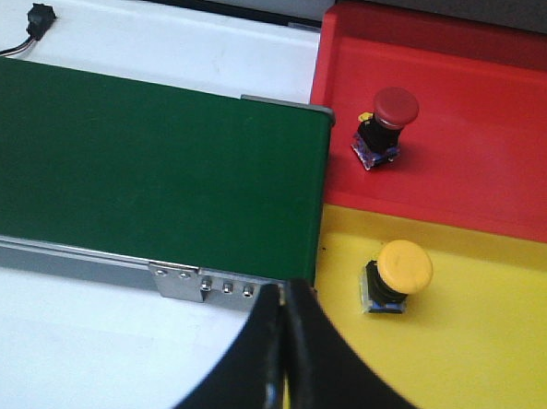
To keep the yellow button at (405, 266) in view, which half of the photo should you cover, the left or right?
left
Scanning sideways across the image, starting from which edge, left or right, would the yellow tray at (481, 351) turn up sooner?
right
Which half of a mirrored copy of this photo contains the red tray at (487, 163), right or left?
left
